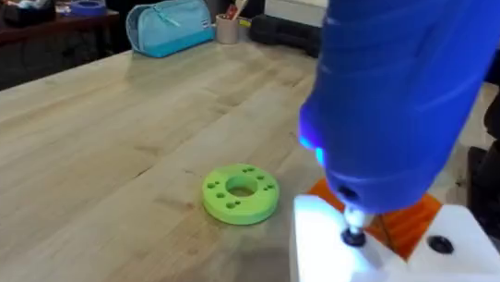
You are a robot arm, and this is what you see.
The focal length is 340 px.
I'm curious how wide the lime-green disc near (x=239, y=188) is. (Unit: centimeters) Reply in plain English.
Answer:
The lime-green disc near (x=239, y=188) measures 8.8 centimeters across.
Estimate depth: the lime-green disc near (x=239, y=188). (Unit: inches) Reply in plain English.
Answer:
From the viewpoint of this photo, the lime-green disc near (x=239, y=188) is 16.5 inches away.
